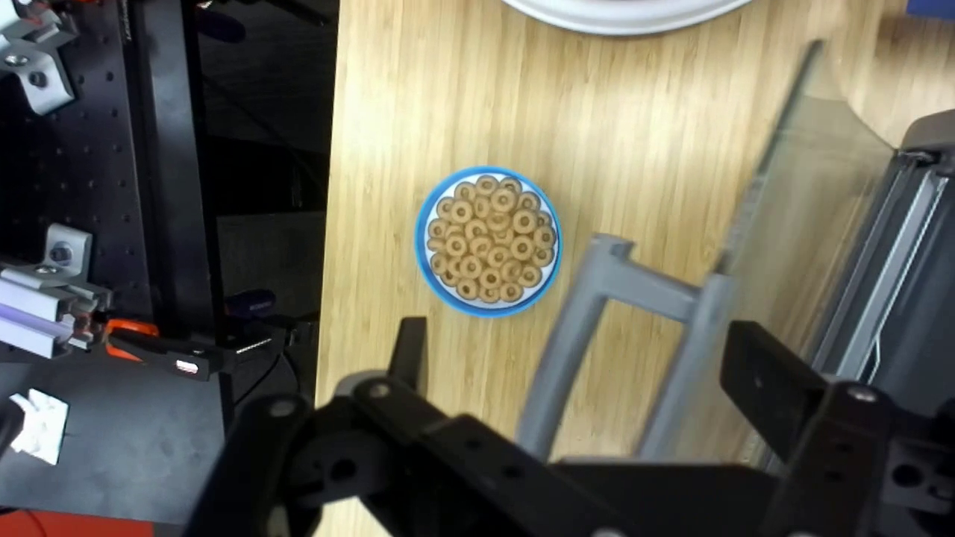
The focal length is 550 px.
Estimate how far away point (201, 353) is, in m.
0.38
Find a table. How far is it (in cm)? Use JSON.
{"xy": [376, 134], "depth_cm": 41.0}
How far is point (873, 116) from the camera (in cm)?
33.8
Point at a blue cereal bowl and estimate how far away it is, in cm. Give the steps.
Position in the image: (488, 242)
Edge pixels: (489, 166), (489, 318)
Apparent span = 318 - 166 = 152 px
Actual span ≈ 10.2 cm
Distance = focal length * actual span / apparent span = 550 * 10.2 / 152 = 36.9 cm
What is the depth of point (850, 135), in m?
0.34
